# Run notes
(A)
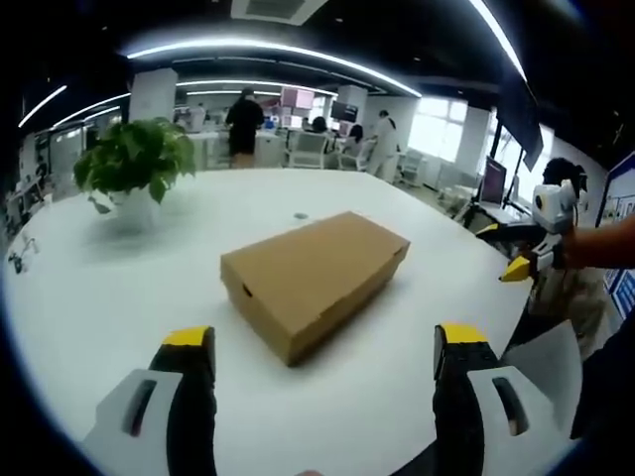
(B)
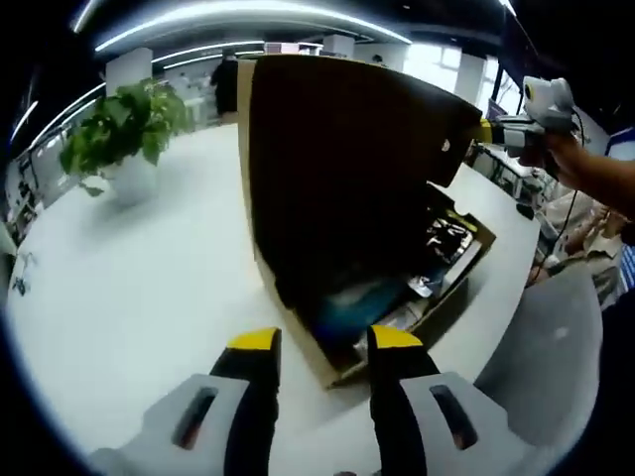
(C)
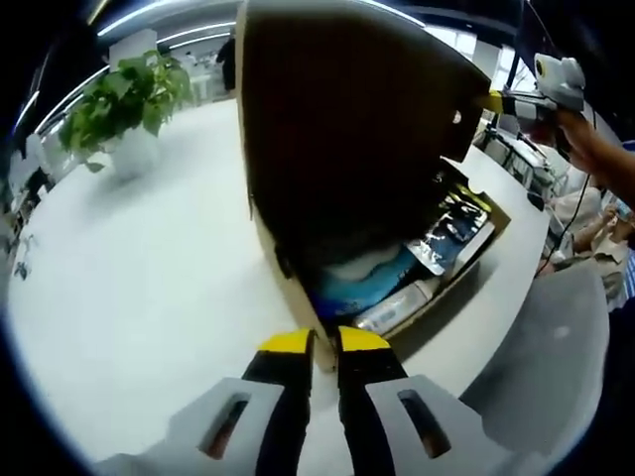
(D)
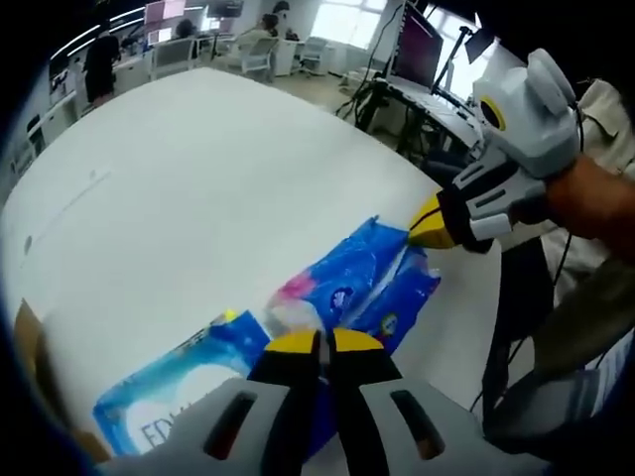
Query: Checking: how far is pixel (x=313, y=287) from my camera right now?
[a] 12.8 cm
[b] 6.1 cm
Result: [a]
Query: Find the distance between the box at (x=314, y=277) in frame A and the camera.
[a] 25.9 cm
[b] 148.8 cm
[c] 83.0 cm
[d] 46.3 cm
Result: [a]
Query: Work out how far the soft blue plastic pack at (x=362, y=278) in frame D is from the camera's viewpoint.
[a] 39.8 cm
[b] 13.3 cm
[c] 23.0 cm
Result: [b]
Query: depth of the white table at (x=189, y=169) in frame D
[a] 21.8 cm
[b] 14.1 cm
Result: [a]
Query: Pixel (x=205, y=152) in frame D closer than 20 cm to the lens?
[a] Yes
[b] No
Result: [b]
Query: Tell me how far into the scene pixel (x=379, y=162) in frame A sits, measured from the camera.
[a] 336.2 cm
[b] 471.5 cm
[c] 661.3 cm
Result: [a]
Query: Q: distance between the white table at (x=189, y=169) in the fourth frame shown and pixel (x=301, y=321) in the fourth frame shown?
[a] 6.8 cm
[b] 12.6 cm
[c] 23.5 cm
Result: [c]
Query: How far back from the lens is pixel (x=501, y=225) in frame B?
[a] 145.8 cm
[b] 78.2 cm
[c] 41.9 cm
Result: [c]
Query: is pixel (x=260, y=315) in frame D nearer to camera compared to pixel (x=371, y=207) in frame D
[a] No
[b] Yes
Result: [b]
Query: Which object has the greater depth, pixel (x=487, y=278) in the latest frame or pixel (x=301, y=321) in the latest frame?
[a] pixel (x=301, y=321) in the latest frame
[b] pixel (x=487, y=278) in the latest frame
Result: [b]
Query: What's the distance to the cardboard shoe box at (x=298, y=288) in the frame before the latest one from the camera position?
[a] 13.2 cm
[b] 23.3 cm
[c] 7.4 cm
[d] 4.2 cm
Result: [a]
